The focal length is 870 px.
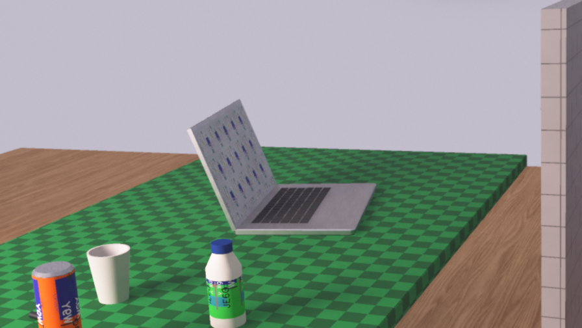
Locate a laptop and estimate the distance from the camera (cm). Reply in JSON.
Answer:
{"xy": [260, 191], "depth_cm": 184.6}

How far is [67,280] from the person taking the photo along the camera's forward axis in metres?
1.102

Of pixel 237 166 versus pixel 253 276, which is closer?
pixel 253 276

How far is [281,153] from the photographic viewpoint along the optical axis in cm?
234.0

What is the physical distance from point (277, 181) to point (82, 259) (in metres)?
0.603

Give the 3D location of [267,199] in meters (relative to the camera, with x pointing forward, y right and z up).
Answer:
(1.843, -0.049, -0.075)

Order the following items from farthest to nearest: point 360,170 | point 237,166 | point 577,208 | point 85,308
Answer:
1. point 360,170
2. point 237,166
3. point 85,308
4. point 577,208

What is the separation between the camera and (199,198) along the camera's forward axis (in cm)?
193.9

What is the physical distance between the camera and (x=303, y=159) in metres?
2.260

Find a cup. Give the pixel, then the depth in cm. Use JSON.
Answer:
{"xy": [110, 272], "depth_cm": 132.6}

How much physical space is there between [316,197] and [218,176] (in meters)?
0.262

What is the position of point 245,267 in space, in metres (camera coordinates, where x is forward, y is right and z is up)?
(1.470, -0.077, -0.173)

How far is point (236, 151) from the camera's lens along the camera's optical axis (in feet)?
5.893

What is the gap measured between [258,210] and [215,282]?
0.561 m

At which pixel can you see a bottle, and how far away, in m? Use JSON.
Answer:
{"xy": [225, 286], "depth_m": 1.207}

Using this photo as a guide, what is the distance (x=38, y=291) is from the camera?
1.098 metres

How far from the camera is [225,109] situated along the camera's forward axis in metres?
1.829

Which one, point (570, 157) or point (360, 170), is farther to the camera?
point (360, 170)

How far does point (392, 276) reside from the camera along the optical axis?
1.379m

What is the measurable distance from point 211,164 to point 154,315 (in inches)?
16.78
